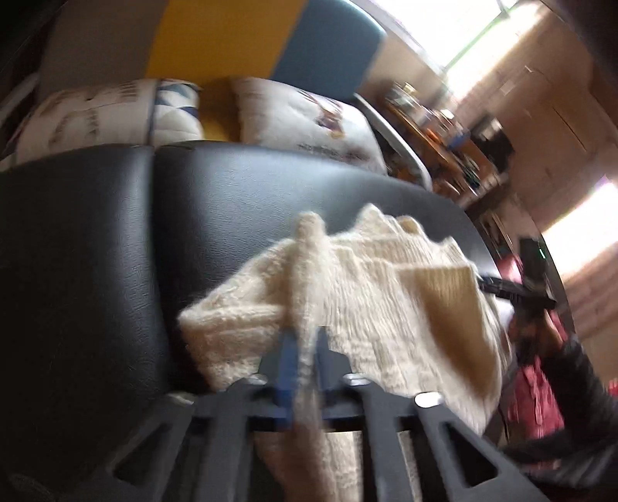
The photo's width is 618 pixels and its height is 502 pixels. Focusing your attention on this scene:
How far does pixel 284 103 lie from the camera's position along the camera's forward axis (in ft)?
1.655

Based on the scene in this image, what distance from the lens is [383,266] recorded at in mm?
201

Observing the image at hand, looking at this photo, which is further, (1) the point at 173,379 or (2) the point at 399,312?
(2) the point at 399,312

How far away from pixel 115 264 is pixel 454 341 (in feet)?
0.977

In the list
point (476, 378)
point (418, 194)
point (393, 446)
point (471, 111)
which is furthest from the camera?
point (471, 111)

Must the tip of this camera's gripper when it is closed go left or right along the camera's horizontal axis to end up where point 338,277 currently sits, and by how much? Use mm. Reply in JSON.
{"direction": "right", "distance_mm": 26}

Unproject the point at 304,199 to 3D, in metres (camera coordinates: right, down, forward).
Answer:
(-0.001, -0.074, 0.246)

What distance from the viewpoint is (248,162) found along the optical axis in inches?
9.06

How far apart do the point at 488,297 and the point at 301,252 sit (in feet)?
1.094

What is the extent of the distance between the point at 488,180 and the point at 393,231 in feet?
7.157

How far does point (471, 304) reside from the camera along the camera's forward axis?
0.631 feet

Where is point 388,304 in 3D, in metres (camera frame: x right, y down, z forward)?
(0.069, 0.029, 0.184)

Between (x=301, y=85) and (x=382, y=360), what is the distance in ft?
2.662

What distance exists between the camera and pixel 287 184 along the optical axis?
243 millimetres

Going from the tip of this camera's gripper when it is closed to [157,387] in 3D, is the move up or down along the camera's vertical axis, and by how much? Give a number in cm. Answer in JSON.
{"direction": "down", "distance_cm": 3.5}

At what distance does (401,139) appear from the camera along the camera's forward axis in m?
0.685

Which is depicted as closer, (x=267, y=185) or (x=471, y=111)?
(x=267, y=185)

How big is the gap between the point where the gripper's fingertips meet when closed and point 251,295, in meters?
0.037

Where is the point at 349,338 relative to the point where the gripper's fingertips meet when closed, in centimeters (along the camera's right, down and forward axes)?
(3.0, 1.2, 2.3)

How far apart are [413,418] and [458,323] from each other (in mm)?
178

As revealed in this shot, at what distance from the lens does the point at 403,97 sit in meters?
0.951

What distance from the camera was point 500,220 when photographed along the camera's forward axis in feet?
6.396

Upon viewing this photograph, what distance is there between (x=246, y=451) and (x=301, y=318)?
75mm

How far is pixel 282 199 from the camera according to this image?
0.229m

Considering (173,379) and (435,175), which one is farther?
(435,175)

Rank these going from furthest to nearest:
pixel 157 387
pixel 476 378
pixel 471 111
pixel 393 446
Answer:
pixel 471 111, pixel 476 378, pixel 157 387, pixel 393 446

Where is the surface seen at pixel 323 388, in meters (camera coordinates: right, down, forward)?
(0.007, 0.043, 0.077)
